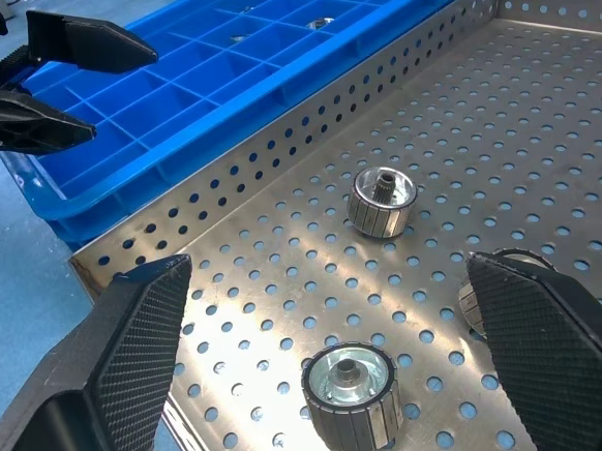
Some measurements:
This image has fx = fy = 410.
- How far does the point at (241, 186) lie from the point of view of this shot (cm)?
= 30.1
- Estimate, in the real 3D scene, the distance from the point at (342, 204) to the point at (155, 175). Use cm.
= 13.1
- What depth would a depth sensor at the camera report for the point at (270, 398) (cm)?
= 20.9
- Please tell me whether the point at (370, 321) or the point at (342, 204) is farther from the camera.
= point at (342, 204)
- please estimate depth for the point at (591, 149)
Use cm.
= 30.1
